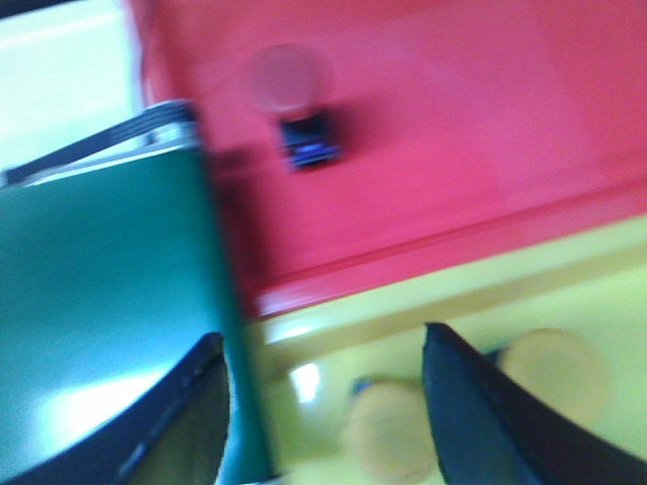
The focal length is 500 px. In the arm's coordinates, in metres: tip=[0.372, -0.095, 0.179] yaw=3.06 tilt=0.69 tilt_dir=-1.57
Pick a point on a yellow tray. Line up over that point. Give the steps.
Yellow tray: pixel (580, 283)
Where the gripper would land: (354, 386)
Offset right in the image: about 0.125 m
Offset up in the image: about 0.051 m
Image right, in the arm's axes = (cos(yaw), sin(yaw)) = (cos(3.06), sin(3.06)) = (-0.997, 0.082)
Image up, in the arm's axes = (-sin(yaw), cos(yaw)) = (-0.082, -0.997)
Move = offset right * image right + offset up * image up = 0.125 * (-0.997, 0.082) + 0.051 * (-0.082, -0.997) = (-0.129, -0.041) m
Goal = tip + move = (0.372, -0.095) + (-0.129, -0.041) = (0.243, -0.136) m
Distance to move = sqrt((-0.129)^2 + (-0.041)^2) = 0.135 m
Lined up before moving (within 0.02 m)? 0.135 >= 0.02, so no
